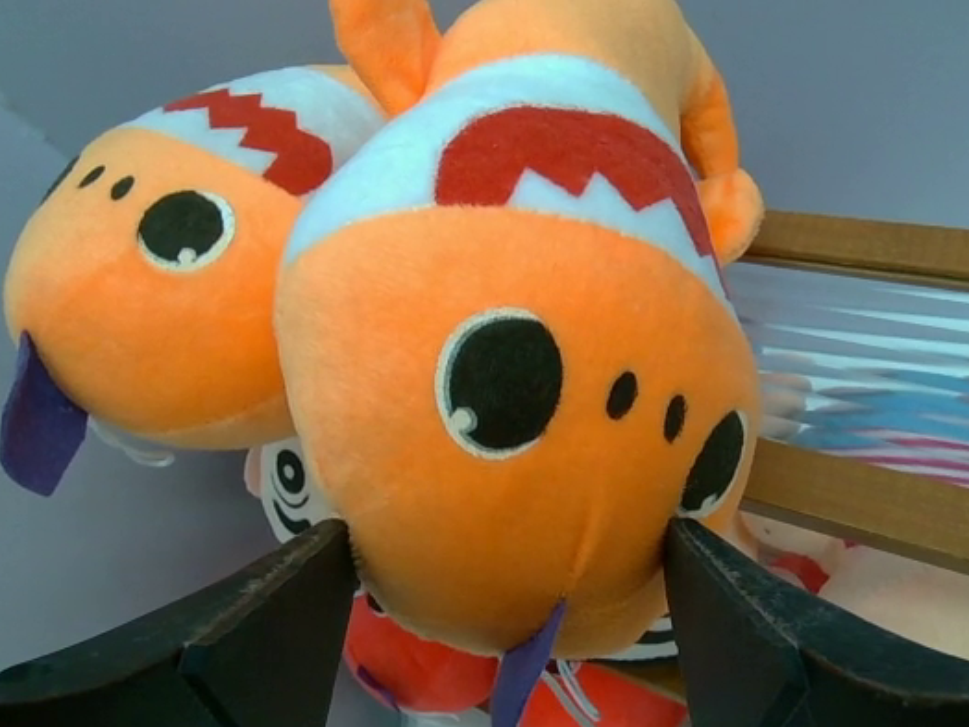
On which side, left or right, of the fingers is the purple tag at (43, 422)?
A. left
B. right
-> A.
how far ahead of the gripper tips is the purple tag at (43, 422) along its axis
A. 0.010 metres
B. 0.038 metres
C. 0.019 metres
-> B.
